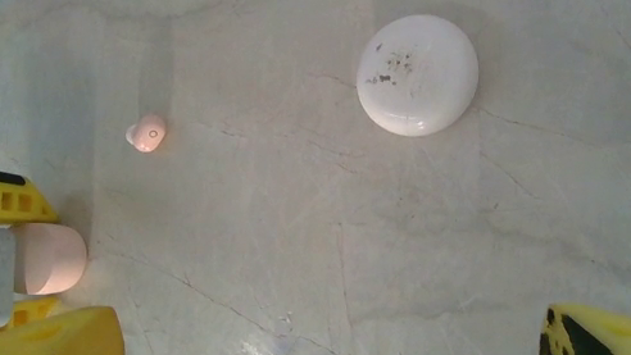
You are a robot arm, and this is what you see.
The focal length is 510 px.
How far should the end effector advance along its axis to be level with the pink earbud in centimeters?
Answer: Around 18.2 cm.
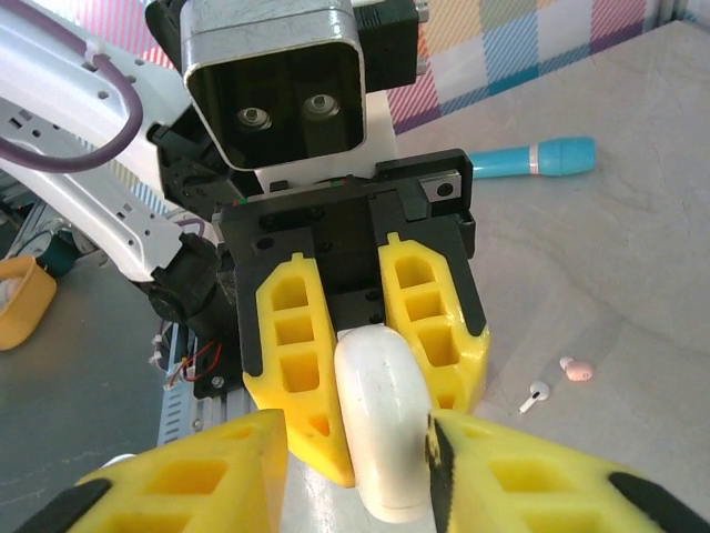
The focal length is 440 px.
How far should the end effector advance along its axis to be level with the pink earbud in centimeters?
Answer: Around 23.1 cm.
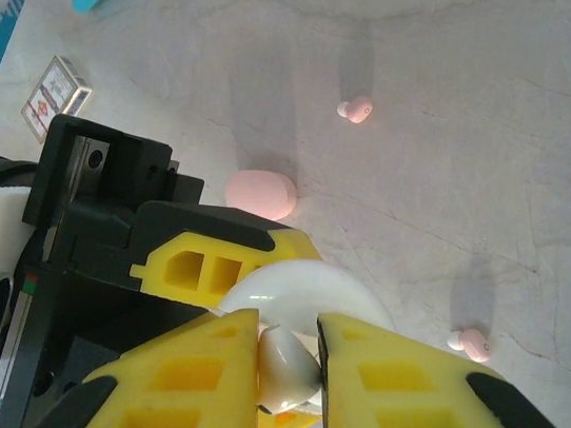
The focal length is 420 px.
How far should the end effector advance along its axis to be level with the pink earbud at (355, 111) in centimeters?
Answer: Around 23.5 cm.
